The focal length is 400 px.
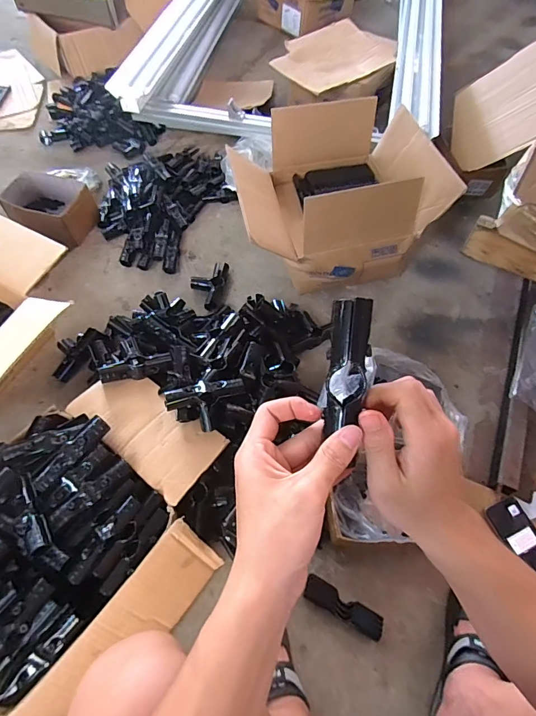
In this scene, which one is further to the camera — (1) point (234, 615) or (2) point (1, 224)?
(2) point (1, 224)

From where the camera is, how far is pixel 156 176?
3.627 feet

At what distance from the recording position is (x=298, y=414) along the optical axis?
1.040ft

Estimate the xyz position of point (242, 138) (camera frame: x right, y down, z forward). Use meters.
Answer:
(-0.075, -0.649, 1.173)

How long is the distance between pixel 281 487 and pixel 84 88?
63.29 inches

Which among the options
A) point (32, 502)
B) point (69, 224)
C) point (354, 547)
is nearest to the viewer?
point (32, 502)

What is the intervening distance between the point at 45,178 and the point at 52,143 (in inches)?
9.91

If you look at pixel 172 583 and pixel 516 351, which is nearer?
pixel 172 583

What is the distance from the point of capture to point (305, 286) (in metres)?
0.98

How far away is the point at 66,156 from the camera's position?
1.25 metres

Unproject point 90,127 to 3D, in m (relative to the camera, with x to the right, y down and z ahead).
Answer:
(-0.574, -0.747, 1.284)

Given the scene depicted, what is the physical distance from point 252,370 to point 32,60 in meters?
1.70

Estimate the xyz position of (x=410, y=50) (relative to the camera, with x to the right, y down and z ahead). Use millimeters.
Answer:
(466, -1007, 1297)

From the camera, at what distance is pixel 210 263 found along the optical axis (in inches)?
41.48

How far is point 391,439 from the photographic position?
0.29m

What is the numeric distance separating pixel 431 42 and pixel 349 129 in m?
0.63

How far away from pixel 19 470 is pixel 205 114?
1.06 m

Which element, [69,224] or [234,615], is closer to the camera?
[234,615]

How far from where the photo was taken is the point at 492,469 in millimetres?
779

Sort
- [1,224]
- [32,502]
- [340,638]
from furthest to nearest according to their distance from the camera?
[1,224] > [340,638] > [32,502]

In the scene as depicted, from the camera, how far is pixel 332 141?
3.419 ft

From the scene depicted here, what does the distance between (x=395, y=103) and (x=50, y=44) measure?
1.25 m

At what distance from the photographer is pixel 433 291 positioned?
3.304 feet
